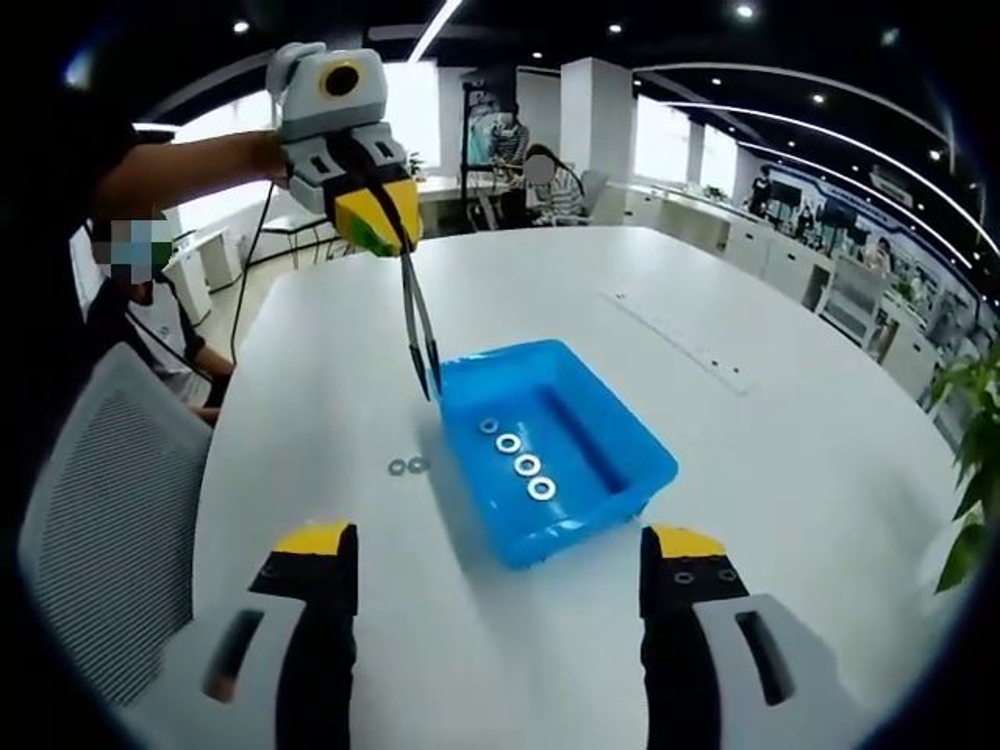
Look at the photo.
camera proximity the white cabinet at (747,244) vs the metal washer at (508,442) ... the metal washer
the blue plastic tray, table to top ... 0.052 m
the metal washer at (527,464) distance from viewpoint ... 0.248 m
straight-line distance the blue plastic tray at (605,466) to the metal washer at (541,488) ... 0.054 m
